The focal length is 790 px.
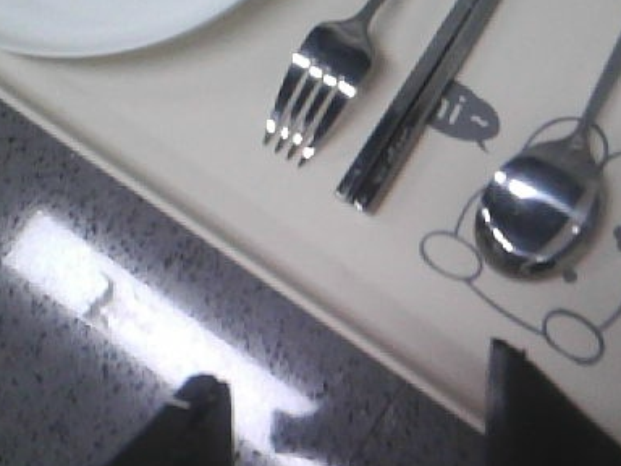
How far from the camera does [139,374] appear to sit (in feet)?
0.889

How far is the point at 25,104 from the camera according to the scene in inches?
11.00

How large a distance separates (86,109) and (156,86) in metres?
0.025

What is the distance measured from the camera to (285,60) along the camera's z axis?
27.5cm

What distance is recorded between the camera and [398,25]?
272 mm

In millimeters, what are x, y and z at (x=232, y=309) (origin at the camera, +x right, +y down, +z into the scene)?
(-26, 26, 270)

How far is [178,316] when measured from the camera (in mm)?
272

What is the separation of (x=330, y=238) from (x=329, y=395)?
52mm

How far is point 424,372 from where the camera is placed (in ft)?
0.842

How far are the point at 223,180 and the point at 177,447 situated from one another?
186 millimetres

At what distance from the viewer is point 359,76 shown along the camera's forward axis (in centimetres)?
25.7

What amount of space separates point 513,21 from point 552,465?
0.212 m

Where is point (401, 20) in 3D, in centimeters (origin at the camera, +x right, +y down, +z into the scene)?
(3.2, -7.3, 27.2)

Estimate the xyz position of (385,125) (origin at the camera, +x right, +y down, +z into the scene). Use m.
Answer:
(0.025, -0.036, 0.265)

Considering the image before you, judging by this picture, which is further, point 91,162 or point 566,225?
point 91,162

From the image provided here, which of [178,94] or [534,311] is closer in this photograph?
[534,311]

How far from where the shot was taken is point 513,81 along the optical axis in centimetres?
26.6

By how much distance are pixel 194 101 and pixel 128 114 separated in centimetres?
2.4

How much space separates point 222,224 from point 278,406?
63 millimetres

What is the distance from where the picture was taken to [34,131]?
0.936 feet
